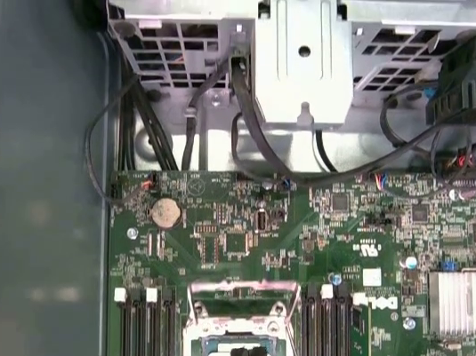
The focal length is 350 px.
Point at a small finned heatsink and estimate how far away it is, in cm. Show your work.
Pixel: (465, 301)
Edge pixels: (463, 271), (466, 334)
Apparent size = √((466 − 463)² + (334 − 271)²) = 63 px
Actual size ≈ 4.3 cm
Distance from the camera = focal length × actual size / apparent size = 350 × 4.3 / 63 = 23.9 cm
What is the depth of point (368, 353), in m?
0.214
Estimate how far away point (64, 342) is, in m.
0.181
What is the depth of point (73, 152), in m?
0.194
